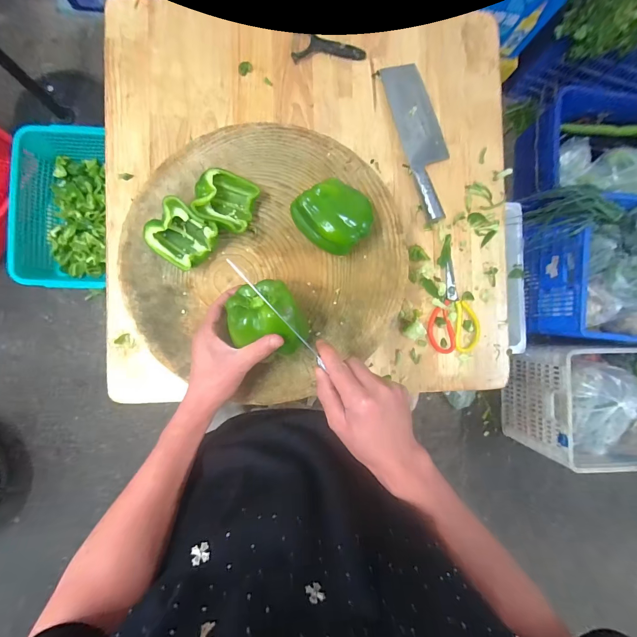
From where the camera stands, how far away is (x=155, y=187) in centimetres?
47.2

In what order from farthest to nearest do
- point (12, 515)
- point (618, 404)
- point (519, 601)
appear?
point (12, 515) → point (618, 404) → point (519, 601)

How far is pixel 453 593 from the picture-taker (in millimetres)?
230

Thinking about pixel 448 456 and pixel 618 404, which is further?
pixel 448 456

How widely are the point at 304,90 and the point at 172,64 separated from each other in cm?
25.3

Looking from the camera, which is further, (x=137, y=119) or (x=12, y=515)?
(x=12, y=515)

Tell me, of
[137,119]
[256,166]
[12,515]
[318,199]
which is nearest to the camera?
[318,199]

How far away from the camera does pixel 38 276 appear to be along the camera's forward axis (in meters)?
0.838

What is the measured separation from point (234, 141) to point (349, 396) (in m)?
0.404

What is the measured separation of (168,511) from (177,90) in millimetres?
708

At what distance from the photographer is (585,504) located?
1448mm

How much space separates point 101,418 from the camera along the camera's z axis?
141.2 centimetres

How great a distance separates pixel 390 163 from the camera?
0.655 metres

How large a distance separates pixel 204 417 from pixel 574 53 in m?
1.647

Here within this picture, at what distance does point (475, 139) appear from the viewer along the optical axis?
67.7 cm

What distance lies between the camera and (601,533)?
1.447 meters

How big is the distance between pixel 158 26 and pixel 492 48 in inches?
26.20

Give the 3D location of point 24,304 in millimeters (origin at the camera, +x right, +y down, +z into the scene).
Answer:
(-1153, -53, 1288)

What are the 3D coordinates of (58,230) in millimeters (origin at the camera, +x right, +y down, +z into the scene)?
(-691, -235, 874)

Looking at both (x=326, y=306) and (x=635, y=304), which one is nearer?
(x=326, y=306)

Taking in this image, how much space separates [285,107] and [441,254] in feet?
1.379

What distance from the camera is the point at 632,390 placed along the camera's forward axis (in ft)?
3.465

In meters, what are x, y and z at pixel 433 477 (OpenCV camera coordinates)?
(0.120, 0.165, 0.341)
